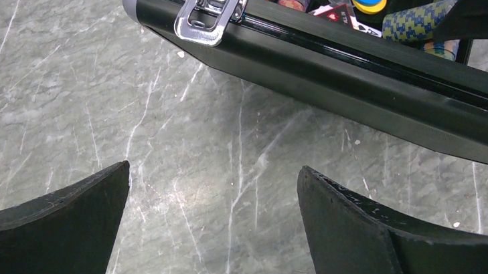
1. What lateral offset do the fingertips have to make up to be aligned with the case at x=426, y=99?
Something like 103 millimetres to the right.
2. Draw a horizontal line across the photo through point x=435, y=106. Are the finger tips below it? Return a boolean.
True.
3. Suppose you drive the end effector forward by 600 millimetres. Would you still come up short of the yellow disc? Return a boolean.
false
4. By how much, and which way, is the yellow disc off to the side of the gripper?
Estimate: 200 millimetres to the right.
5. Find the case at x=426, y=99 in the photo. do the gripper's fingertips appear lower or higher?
In the photo, the gripper's fingertips appear lower than the case at x=426, y=99.
